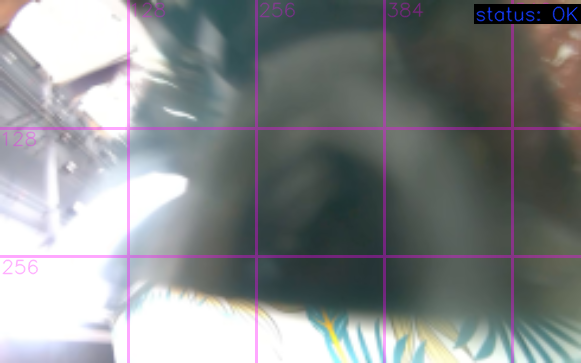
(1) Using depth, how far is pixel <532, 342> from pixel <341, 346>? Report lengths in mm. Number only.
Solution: 443
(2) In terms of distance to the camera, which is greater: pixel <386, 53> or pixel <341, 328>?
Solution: pixel <341, 328>
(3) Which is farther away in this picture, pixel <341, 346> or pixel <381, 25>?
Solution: pixel <341, 346>
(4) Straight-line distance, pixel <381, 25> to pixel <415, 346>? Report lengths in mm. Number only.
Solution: 673
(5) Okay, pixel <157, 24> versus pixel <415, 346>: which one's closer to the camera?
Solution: pixel <157, 24>
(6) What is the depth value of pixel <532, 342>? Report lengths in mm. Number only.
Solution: 481
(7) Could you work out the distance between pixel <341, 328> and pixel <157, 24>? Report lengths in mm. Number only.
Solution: 666
